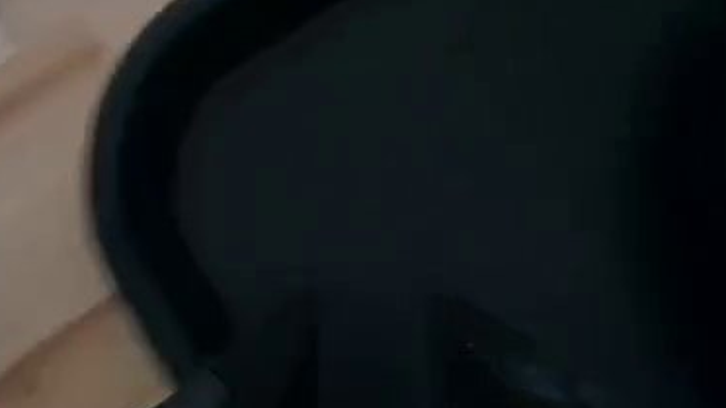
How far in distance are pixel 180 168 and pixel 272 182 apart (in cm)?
2.9

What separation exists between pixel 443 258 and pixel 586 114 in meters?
0.06

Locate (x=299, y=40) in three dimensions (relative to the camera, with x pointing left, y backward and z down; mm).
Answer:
(21, -208, -54)

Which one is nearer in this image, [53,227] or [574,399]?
[574,399]

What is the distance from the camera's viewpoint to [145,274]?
0.17 meters

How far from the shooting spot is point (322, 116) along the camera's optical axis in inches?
7.90

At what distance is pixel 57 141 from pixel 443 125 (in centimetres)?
12.6

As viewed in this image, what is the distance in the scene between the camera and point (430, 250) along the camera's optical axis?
18.9cm

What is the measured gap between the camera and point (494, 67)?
20.5 cm

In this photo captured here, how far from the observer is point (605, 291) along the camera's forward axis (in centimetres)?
18.6

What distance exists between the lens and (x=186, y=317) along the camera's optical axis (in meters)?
0.17

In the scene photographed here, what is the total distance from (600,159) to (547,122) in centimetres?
1.9

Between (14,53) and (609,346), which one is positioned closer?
(609,346)

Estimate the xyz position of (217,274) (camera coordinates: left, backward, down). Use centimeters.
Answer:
(4.4, -18.8, 2.1)

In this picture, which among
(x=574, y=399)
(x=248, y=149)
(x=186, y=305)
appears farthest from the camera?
(x=248, y=149)

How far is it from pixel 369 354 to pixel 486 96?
8.8cm

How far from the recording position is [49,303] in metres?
0.19

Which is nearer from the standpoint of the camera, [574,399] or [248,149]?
[574,399]

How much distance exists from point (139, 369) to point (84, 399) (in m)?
0.02

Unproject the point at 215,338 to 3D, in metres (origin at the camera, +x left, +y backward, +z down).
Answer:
(0.041, -0.175, 0.038)

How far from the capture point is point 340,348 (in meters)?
0.18

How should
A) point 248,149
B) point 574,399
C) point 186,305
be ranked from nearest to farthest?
point 574,399, point 186,305, point 248,149

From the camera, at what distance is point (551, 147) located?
0.20 m
